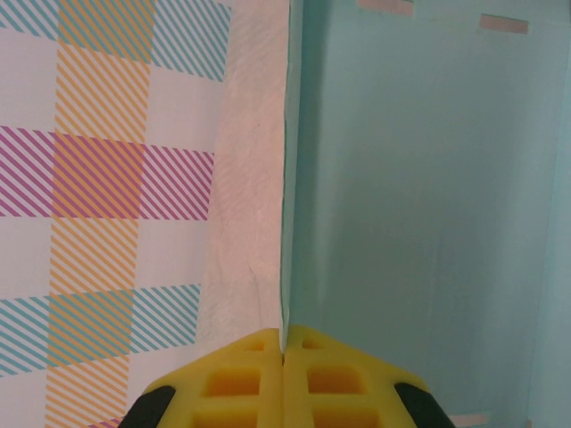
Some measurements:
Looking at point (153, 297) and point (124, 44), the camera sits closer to point (124, 44).
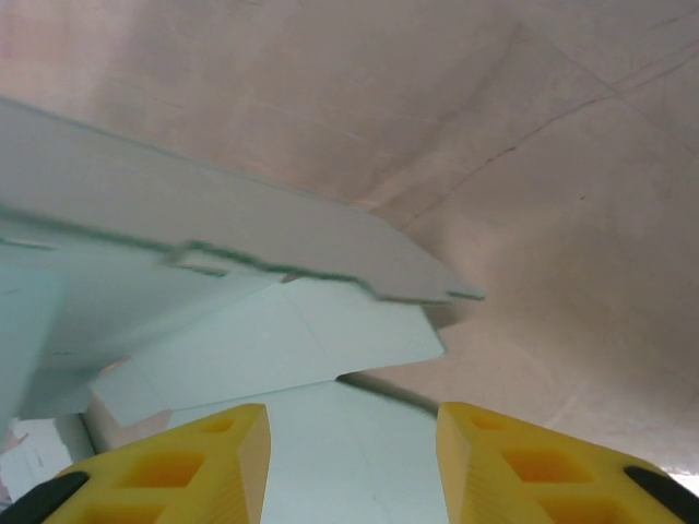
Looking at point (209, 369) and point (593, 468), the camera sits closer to point (593, 468).
